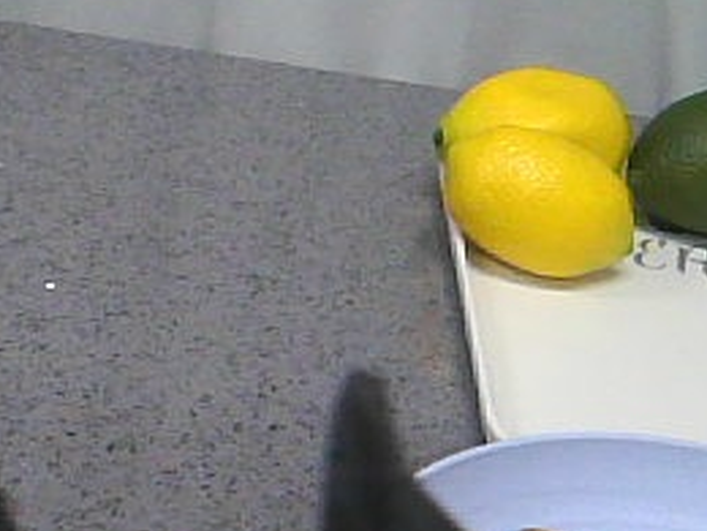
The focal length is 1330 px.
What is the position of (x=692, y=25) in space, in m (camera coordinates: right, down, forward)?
(0.179, -0.128, 0.743)

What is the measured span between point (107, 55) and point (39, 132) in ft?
0.358

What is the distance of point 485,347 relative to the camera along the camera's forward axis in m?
0.512

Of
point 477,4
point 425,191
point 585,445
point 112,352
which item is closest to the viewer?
point 585,445

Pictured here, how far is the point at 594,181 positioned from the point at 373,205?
0.342 feet

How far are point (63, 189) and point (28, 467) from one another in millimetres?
190

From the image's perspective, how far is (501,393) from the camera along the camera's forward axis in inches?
19.21

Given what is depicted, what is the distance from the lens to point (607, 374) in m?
0.513

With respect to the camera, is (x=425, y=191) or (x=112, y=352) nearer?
(x=112, y=352)

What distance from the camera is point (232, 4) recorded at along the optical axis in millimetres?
728

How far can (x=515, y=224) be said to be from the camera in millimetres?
541

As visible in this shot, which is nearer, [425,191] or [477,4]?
[425,191]

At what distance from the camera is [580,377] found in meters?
0.507

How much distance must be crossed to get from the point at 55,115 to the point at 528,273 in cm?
23.5

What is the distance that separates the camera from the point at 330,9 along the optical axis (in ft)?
2.405

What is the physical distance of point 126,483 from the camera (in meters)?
0.404

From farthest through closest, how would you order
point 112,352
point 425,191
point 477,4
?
point 477,4
point 425,191
point 112,352

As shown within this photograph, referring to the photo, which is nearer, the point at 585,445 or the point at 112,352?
the point at 585,445

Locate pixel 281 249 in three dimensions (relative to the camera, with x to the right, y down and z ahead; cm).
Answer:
(-3.0, -0.7, 55.3)

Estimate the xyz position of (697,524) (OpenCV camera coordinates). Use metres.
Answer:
(0.103, 0.078, 0.421)

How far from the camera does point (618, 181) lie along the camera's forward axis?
1.819ft

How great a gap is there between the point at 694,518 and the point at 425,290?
0.158 metres

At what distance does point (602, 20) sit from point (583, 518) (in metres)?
0.393
